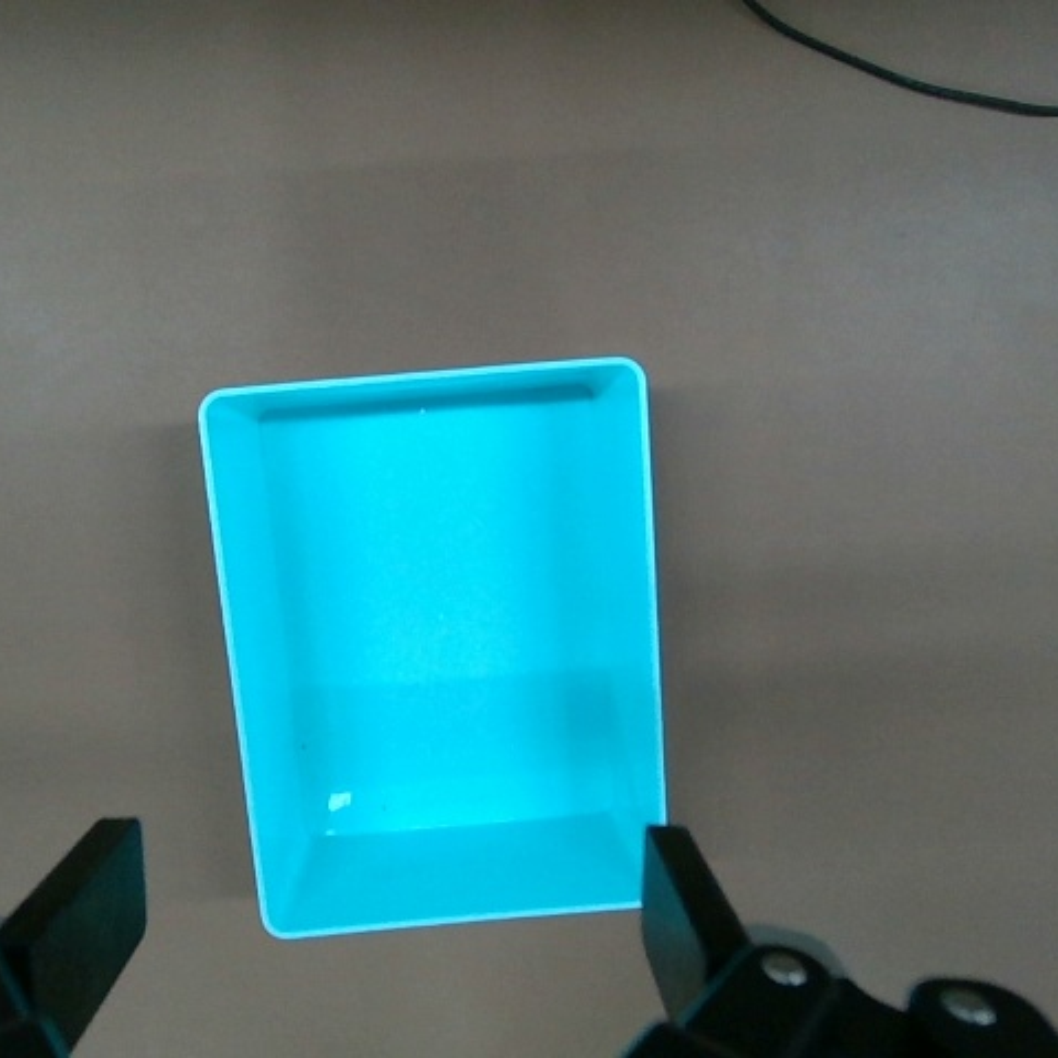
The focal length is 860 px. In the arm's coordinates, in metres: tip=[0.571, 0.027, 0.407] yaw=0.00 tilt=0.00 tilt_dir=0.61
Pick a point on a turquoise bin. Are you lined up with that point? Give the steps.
Turquoise bin: at (435, 534)
Going straight down, the gripper lands at: (432, 553)
Offset right in the picture ≈ 0.002 m
Offset up in the picture ≈ 0.013 m
Picture right, in the arm's axes = (cos(yaw), sin(yaw)) = (cos(0.00), sin(0.00)) = (1.000, 0.000)
Picture up, in the arm's axes = (-sin(yaw), cos(yaw)) = (0.000, 1.000)
Move = offset right · picture right + offset up · picture up = 0.002 · (1.000, 0.000) + 0.013 · (0.000, 1.000) = (0.002, 0.013) m
Target = tip + move = (0.571, 0.027) + (0.002, 0.013) = (0.573, 0.040) m
Length of the move = √(0.002² + 0.013²) = 0.013 m
Lined up (within 0.02 m)? 0.013 < 0.02, so yes
